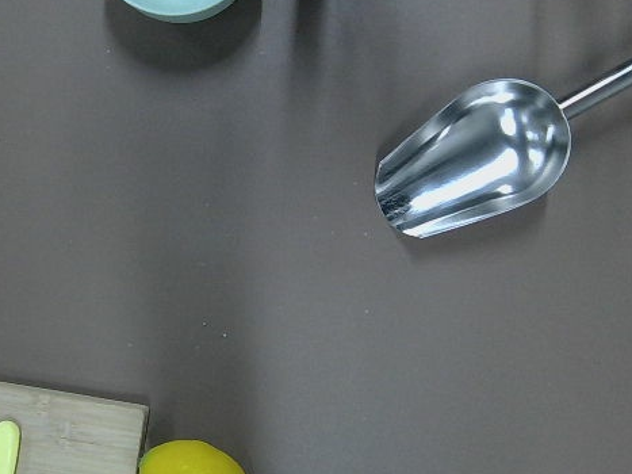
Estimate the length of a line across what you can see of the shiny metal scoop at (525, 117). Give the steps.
Real span ≈ 8.4 cm
Opposite edges: (506, 79), (556, 178)
Apparent span = √((556 − 506)² + (178 − 79)²) = 111 px
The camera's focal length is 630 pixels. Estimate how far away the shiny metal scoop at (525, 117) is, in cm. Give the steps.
Depth = focal length × real span ÷ apparent span = 630 × 8.4 ÷ 111 = 47.7 cm
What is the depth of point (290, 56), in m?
0.529
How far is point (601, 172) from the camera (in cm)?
50.6
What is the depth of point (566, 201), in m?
0.506
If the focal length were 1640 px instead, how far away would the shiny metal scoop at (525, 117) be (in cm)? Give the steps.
Depth = focal length × real span ÷ apparent span = 1640 × 8.4 ÷ 111 = 124.1 cm
